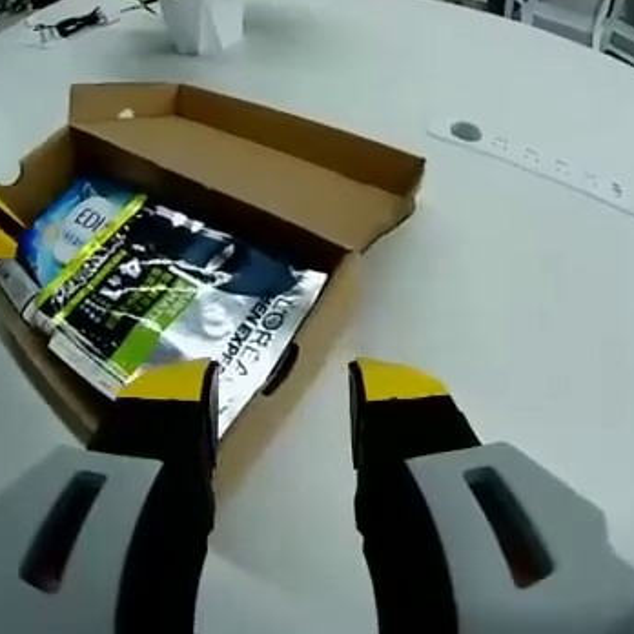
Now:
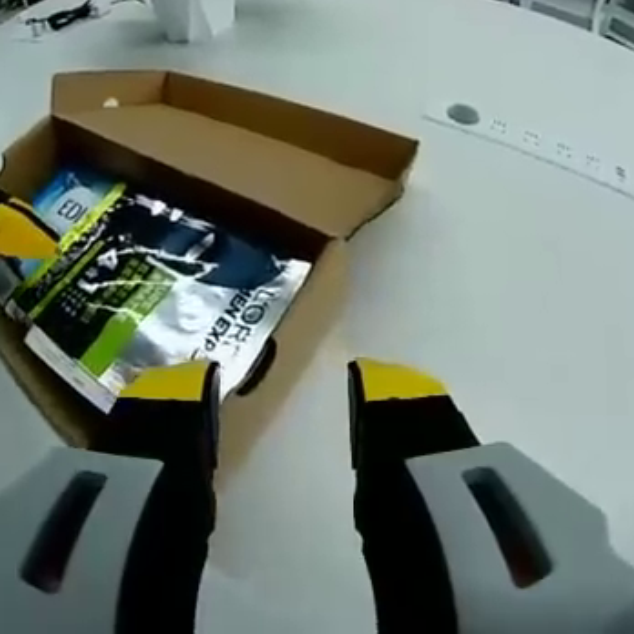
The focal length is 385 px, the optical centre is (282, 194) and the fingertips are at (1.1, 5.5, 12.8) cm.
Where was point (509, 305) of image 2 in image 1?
[510, 317]
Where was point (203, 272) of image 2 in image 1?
[222, 281]
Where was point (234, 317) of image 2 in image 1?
[255, 324]
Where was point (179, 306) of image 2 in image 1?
[203, 313]
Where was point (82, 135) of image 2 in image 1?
[100, 146]
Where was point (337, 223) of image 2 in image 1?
[352, 236]
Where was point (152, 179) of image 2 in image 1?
[170, 190]
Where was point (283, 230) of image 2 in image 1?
[300, 242]
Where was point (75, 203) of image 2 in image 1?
[93, 212]
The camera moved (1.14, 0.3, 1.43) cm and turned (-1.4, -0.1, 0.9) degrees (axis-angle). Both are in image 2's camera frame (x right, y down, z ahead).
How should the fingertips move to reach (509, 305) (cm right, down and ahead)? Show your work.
In image 1: (510, 317)
Lens distortion: too large to triangulate
Estimated depth ≈ 23.9 cm
Right of the camera ≈ 16.7 cm
Down from the camera ≈ 8.2 cm
Offset = (right, down, depth) − fingertips = (16.7, 8.2, 23.9) − (1.1, 5.5, 12.8) = (15.6, 2.7, 11.1) cm
Between the fingers? no
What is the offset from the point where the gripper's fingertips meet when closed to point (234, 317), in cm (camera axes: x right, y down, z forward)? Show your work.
In image 1: (255, 324)
Lens distortion: small
Corrected for the turn = (255, 324) rotated by (1.4, 0.1, -0.9) degrees = (258, 314)
Parallax in x = 258 − 234 = 24 px
Pixels from centre = 258 − 282 = -24 px
Depth = (focal length × move right − pixels from centre × move ahead) / parallax = (385 × 1.14 − (-24) × 1.43) / 24 = (438.9 − (-34.32)) / 24 = 473.22 / 24 = 19.7 cm
Right of the camera ≈ -2.6 cm
Down from the camera ≈ 6.6 cm
Offset = (right, down, depth) − fingertips = (-2.6, 6.6, 19.7) − (1.1, 5.5, 12.8) = (-3.7, 1.1, 6.9) cm
Between the fingers? no
